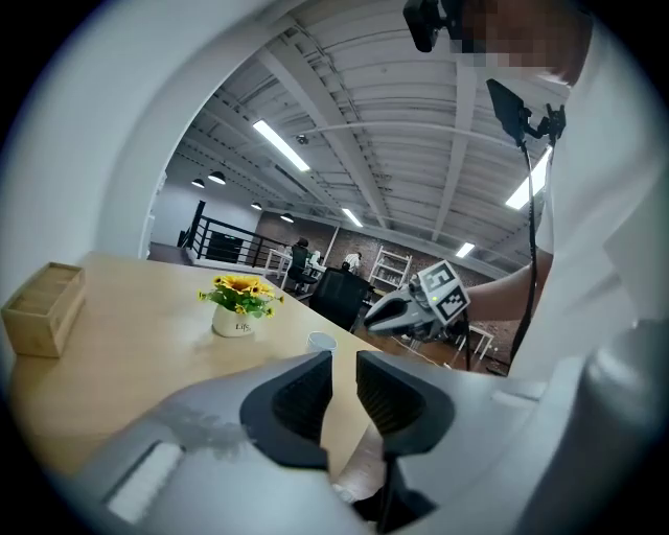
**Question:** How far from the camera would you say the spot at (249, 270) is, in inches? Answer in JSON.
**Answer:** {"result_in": 120.1}

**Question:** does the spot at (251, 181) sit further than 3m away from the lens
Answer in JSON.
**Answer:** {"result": true}

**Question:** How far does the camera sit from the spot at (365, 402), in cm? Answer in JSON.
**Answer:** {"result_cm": 8.9}

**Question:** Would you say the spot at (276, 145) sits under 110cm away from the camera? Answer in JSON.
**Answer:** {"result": false}

